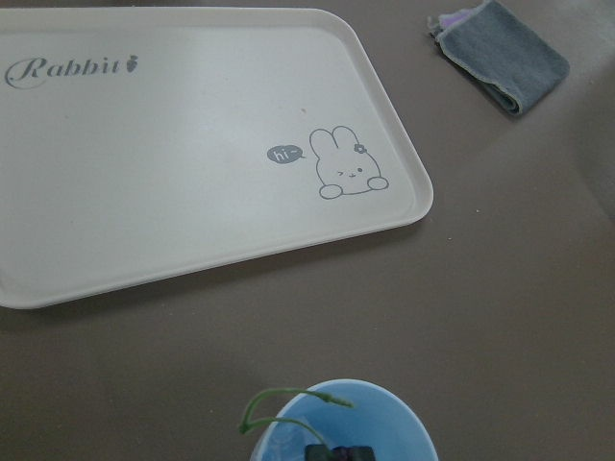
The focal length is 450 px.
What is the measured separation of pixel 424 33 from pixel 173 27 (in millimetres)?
248

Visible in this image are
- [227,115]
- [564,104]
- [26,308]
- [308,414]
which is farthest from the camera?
[564,104]

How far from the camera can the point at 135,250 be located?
0.271m

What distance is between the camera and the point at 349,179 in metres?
0.342

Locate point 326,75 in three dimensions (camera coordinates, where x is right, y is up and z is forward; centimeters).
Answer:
(1.6, 13.6, 38.5)

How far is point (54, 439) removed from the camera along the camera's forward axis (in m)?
0.219

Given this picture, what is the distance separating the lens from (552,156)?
0.425m

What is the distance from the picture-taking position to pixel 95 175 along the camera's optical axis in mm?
286

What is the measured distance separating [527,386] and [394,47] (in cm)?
31.7

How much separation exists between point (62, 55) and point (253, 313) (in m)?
0.231

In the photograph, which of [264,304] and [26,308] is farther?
[264,304]

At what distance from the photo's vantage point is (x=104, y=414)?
23.0 centimetres

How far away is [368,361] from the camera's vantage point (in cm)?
28.2

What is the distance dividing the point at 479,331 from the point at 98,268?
254 mm

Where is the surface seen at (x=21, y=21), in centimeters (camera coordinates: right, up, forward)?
(-20.4, 15.1, 31.6)

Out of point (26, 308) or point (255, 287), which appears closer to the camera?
point (26, 308)

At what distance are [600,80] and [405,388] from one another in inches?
17.70

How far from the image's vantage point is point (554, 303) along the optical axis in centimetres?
34.6

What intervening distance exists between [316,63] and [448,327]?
0.243 metres

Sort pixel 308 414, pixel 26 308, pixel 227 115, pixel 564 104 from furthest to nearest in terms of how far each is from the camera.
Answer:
pixel 564 104
pixel 227 115
pixel 26 308
pixel 308 414

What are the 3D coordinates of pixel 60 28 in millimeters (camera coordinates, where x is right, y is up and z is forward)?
(-182, 151, 327)

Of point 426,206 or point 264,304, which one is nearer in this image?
point 264,304

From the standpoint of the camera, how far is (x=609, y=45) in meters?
0.553
